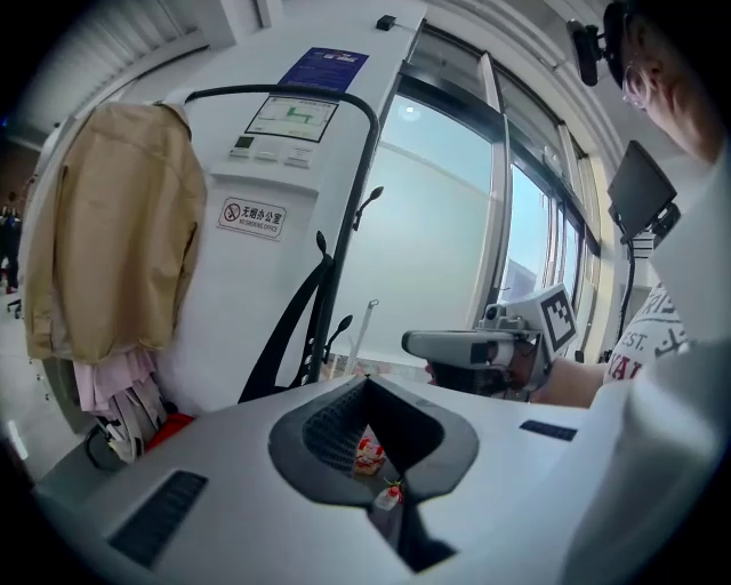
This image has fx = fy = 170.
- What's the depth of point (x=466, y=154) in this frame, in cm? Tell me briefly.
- Close to 96.9 centimeters.
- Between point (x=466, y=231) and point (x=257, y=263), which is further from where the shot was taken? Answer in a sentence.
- Point (x=466, y=231) is farther.
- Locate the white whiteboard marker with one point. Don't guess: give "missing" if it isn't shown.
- missing
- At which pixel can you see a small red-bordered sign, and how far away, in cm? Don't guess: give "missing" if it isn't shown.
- (x=250, y=214), 50.8 centimeters
